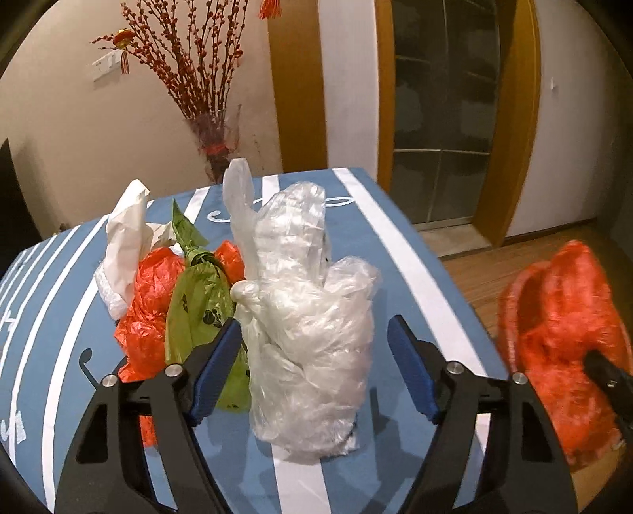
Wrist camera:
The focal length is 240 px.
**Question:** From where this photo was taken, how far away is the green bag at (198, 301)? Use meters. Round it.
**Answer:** ~0.15 m

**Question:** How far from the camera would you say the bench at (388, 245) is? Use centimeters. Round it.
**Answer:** ~26 cm

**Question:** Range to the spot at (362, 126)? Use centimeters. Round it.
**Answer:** ~77 cm

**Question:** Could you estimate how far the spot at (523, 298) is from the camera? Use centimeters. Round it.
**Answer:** ~19 cm

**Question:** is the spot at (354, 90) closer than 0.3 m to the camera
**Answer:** no

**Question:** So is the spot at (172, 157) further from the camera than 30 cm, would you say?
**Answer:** yes

